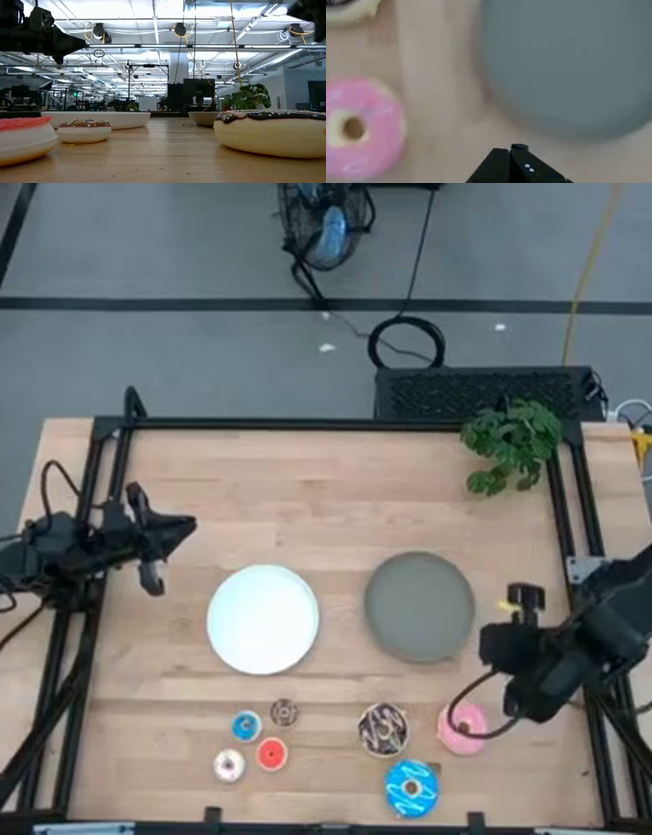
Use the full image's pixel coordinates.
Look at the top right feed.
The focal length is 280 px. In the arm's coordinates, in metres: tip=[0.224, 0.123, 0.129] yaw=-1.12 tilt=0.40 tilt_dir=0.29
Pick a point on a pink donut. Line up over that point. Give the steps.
Pink donut: at (353, 126)
Where the gripper would land: (482, 134)
Error right in the picture ≈ -0.107 m
Error up in the picture ≈ 0.008 m
Picture right, in the arm's axes = (cos(yaw), sin(yaw)) = (cos(-1.12), sin(-1.12)) = (0.436, -0.900)
Picture up, in the arm's axes = (-sin(yaw), cos(yaw)) = (0.900, 0.436)
Move = error right × picture right + error up × picture up = -0.107 × (0.436, -0.900) + 0.008 × (0.900, 0.436) = (-0.039, 0.100) m
Goal = tip + move = (0.224, 0.123) + (-0.039, 0.100) = (0.185, 0.223) m
Length of the move = √((-0.039)² + 0.100²) = 0.107 m
Lined up before moving (within 0.02 m)? 0.107 ≥ 0.02, so no
